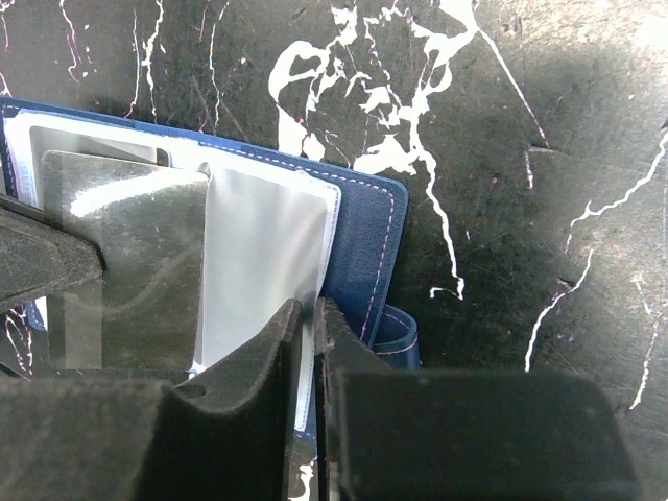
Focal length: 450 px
Q: How far back from the lens is point (x=664, y=411)? (Unit: mm)
A: Approximately 122 millimetres
Q: Taking 100 millimetres as the threshold, is point (x=306, y=295) beyond it from the camera? True or false?
A: True
Q: How far off is point (x=121, y=181) from whoever took this picture? (Unit: mm)
A: Approximately 156 millimetres
